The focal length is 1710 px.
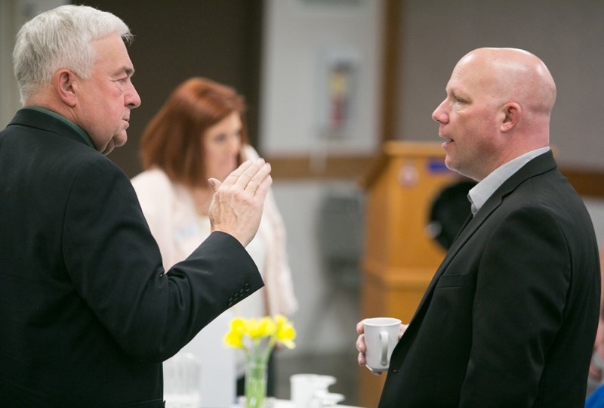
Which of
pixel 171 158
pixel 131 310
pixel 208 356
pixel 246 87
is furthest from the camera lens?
pixel 246 87

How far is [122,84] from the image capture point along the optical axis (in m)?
3.37

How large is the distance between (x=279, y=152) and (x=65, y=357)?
32.6 ft

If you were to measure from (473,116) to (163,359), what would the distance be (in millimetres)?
936

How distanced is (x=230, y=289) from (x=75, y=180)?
41 cm

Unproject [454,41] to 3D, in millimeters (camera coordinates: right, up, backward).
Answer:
(1184, 1261, -13320)

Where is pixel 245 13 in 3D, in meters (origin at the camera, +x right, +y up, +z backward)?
(-0.41, 1.41, -12.62)

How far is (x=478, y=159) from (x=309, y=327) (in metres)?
9.83

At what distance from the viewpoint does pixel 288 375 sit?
39.8 ft

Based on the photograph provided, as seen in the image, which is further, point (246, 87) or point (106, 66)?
point (246, 87)

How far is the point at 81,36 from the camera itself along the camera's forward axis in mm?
3242

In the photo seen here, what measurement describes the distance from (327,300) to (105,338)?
34.3ft

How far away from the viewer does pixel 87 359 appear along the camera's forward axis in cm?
314

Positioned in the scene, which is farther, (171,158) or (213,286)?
(171,158)

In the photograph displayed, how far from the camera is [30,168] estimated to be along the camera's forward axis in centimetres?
317

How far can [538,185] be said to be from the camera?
3490 mm

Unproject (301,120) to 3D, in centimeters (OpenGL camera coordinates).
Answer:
(0, 64, -1312)

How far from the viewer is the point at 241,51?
12.7 metres

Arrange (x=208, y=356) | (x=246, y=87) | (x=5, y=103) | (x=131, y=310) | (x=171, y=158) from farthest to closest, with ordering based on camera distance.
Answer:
1. (x=246, y=87)
2. (x=5, y=103)
3. (x=171, y=158)
4. (x=208, y=356)
5. (x=131, y=310)

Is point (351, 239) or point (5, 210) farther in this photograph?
point (351, 239)

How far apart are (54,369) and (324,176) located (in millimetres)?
10320

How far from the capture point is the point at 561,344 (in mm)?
3404

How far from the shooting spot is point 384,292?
9.77 metres
